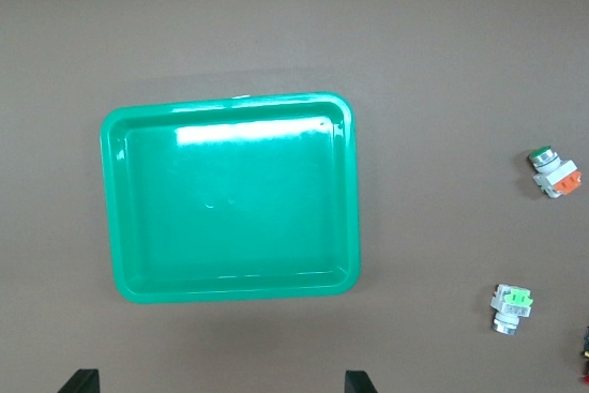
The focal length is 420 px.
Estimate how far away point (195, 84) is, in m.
0.559
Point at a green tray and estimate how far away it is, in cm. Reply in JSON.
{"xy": [232, 194], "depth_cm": 57.3}
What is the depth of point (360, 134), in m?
0.556
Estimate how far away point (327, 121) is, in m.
0.555
